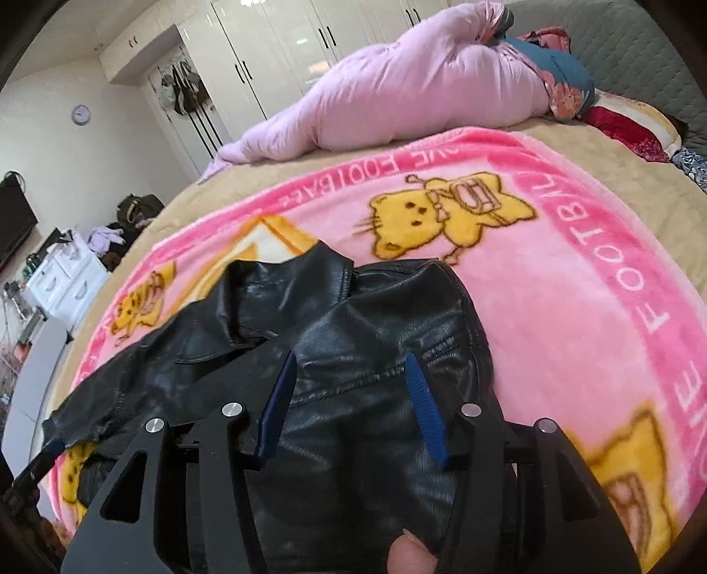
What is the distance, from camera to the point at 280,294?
11.44 inches

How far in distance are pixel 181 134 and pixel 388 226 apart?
352.4 centimetres

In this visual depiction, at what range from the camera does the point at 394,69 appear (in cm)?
46.0

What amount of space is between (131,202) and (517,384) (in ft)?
8.882

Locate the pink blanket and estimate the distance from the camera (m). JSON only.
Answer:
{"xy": [552, 274], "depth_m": 0.200}

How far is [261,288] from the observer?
1.032 ft

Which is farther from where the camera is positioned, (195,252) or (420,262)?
(195,252)

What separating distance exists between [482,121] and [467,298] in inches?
23.82

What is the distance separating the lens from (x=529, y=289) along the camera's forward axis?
0.201 meters

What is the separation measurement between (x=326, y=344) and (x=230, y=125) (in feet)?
8.984

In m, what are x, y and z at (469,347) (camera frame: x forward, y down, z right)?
(0.157, 0.036, 0.074)

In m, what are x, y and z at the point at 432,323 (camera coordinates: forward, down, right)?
(0.171, 0.022, 0.053)

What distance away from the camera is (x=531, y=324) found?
0.593ft

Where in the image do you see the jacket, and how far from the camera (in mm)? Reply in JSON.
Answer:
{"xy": [376, 318], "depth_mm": 181}

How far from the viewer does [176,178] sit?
2.643 meters

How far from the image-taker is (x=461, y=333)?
0.163m

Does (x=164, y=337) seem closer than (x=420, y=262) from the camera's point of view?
No

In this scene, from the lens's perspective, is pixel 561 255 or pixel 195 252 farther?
pixel 195 252

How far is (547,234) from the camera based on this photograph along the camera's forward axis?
0.232 m
